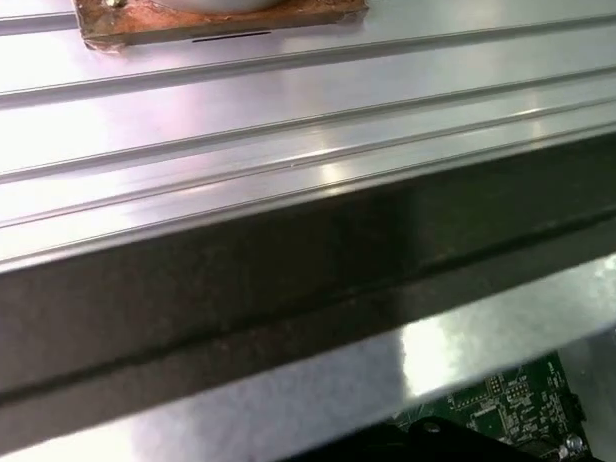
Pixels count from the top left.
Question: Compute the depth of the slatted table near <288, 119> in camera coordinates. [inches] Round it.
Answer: ~9 in

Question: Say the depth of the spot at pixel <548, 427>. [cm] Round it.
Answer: ~20 cm

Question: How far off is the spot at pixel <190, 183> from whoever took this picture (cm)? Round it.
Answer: ~20 cm

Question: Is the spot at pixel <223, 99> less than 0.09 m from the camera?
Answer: No

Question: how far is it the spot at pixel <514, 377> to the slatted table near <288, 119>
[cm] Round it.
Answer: ~18 cm

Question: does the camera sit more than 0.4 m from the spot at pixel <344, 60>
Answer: No

